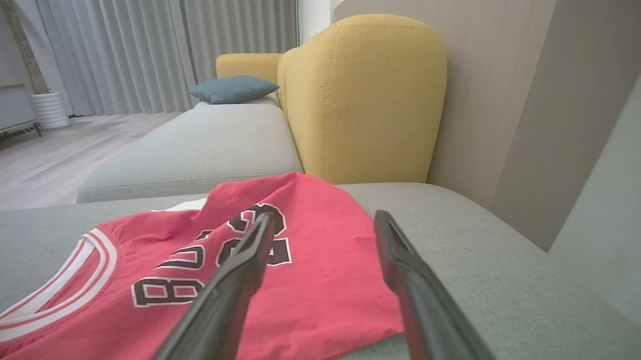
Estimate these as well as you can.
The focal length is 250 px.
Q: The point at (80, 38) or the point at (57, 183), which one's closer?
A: the point at (57, 183)
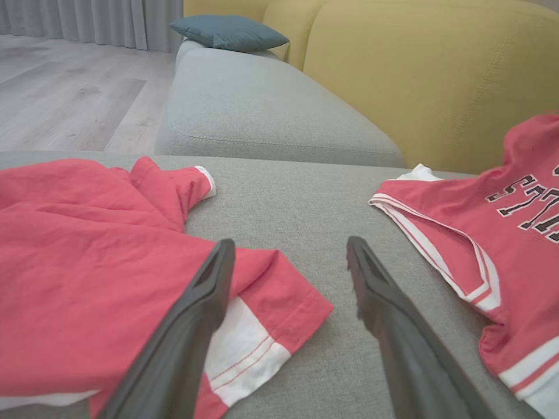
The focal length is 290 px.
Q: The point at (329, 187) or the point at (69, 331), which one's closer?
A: the point at (69, 331)
